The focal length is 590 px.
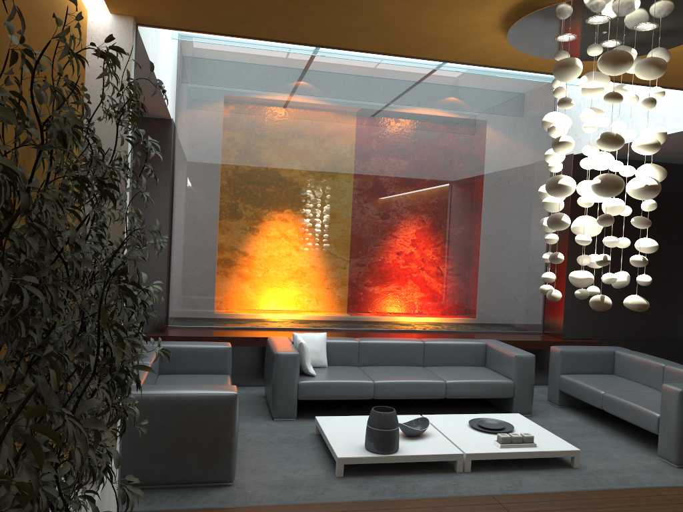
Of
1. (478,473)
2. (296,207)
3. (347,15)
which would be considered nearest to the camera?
(347,15)

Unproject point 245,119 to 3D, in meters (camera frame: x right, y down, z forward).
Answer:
(-1.17, -1.66, 7.20)

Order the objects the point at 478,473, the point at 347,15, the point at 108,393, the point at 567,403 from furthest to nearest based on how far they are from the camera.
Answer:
the point at 567,403 > the point at 478,473 > the point at 347,15 > the point at 108,393

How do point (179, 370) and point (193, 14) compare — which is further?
point (179, 370)

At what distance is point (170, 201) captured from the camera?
674 centimetres

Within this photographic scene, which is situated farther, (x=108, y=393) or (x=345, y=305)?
(x=345, y=305)

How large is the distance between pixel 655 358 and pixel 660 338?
201 centimetres

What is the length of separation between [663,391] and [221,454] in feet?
12.2

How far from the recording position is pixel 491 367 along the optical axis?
21.8ft

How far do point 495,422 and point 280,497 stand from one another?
2.27 metres

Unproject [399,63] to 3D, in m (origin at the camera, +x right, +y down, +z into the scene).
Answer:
(0.65, -2.16, 6.63)

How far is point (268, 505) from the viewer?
3.84 m

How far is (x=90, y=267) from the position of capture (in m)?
1.79

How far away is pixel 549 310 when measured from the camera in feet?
26.3

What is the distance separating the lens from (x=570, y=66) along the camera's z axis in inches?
116

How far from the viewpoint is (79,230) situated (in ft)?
6.05

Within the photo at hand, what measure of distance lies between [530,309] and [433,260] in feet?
5.17

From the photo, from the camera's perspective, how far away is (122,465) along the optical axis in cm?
396

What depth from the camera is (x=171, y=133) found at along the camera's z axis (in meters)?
6.57

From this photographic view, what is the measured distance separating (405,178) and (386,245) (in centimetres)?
90

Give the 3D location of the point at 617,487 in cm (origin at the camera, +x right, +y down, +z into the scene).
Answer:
(208, 174, 446)

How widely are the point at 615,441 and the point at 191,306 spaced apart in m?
4.80

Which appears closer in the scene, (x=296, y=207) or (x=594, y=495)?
(x=594, y=495)
